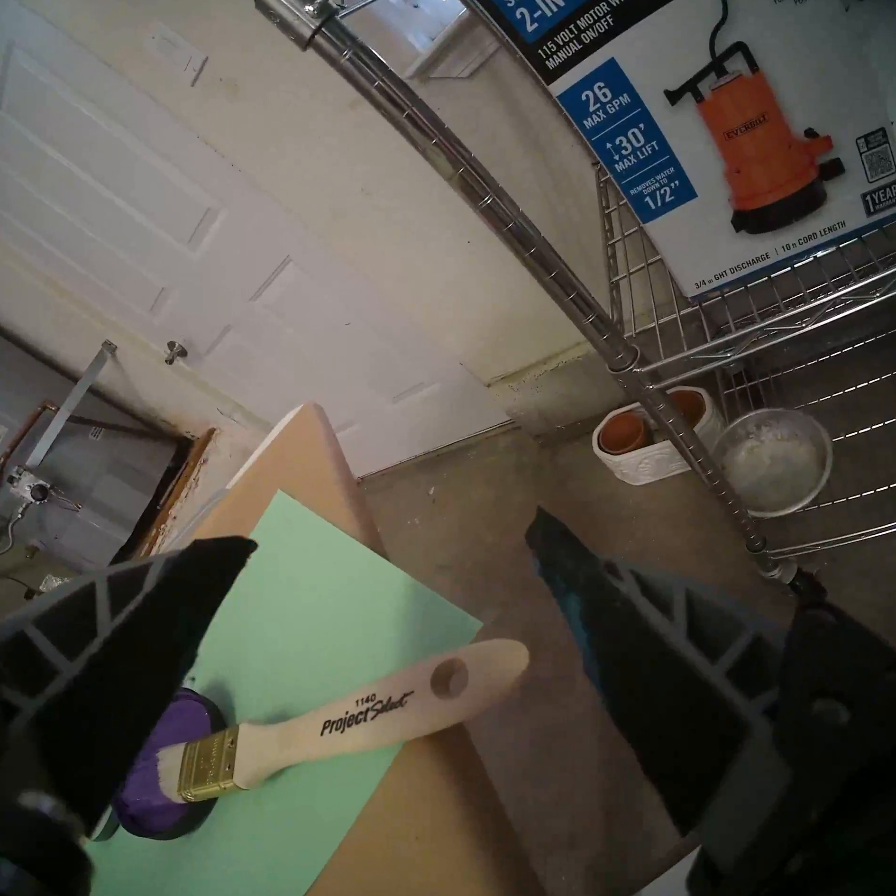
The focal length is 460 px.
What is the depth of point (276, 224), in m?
1.002
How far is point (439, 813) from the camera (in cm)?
10.8
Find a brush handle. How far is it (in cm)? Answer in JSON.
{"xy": [449, 688], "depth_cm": 12.9}
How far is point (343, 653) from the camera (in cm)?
17.5
